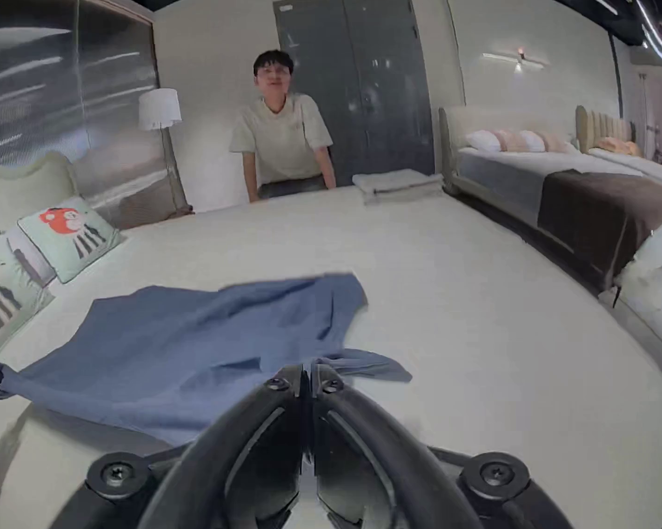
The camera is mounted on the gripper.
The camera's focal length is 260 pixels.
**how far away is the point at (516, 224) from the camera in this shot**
The camera is 160.2 cm from the point at (516, 224).

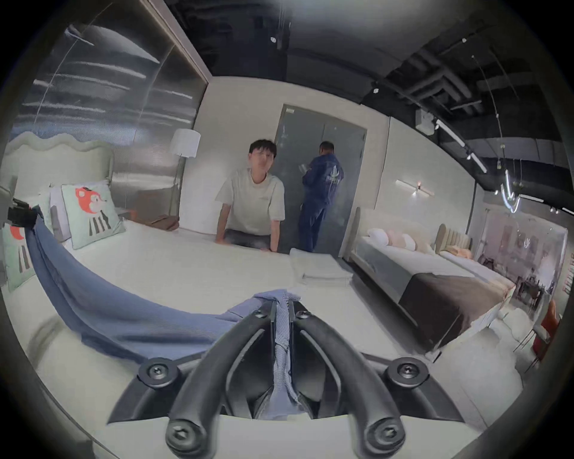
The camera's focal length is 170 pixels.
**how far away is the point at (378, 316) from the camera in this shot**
The camera is 133.5 cm from the point at (378, 316).

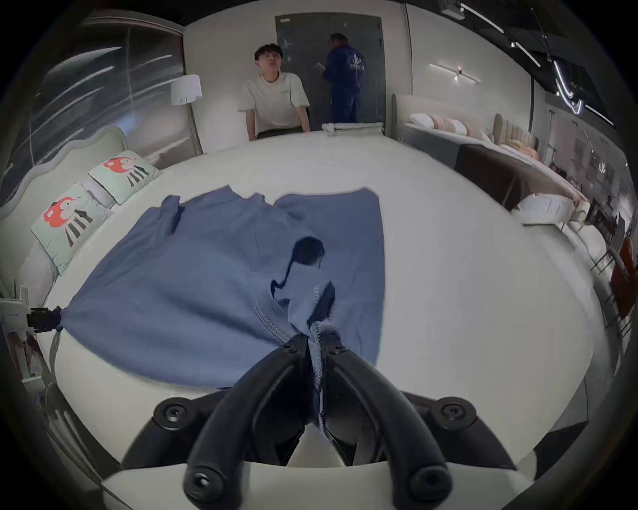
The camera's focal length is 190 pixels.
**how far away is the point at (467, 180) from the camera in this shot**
The camera is 37.4 cm from the point at (467, 180).

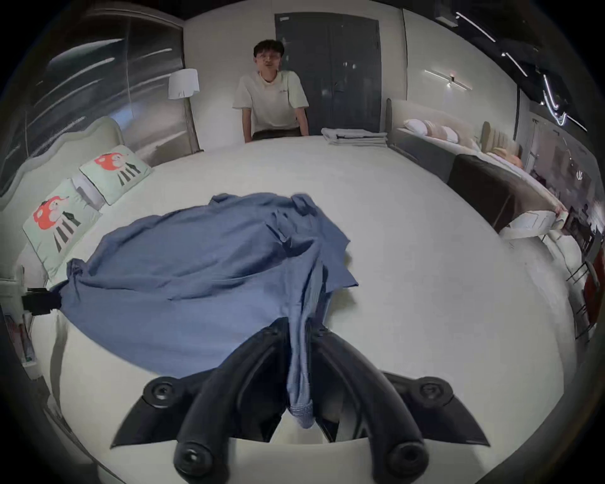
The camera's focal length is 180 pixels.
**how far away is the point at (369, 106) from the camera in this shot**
The camera is 198.5 cm from the point at (369, 106).

